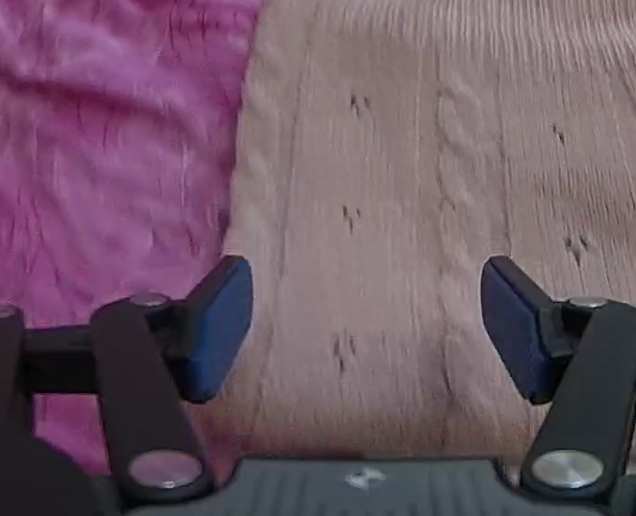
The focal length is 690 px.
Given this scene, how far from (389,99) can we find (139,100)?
0.321ft

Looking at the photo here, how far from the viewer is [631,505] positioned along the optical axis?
59 mm

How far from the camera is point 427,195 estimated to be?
0.230 meters

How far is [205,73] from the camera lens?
27.4 centimetres

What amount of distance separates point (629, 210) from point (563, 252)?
29 mm

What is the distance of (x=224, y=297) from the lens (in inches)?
4.79

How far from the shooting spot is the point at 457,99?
0.814ft

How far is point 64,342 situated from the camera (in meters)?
0.097

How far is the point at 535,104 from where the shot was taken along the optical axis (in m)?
0.245

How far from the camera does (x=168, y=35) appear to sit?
28.3 centimetres

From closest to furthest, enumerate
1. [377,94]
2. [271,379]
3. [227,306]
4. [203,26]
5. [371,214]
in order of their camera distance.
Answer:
[227,306] → [271,379] → [371,214] → [377,94] → [203,26]

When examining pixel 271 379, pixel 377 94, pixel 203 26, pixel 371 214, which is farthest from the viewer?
pixel 203 26

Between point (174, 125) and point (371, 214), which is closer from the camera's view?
point (371, 214)

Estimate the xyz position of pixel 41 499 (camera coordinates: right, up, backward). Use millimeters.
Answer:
(-26, -24, -60)

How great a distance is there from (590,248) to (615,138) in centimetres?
4.8

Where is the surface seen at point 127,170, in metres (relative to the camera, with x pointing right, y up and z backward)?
(-0.071, 0.031, -0.249)

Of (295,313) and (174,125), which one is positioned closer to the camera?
(295,313)

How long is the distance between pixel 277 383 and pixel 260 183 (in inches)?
2.71

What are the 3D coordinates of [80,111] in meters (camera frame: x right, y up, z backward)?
(-0.097, 0.056, -0.263)

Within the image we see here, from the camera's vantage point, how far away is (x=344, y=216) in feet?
0.726

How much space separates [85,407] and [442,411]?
0.340ft

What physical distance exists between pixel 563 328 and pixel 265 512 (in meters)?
0.060
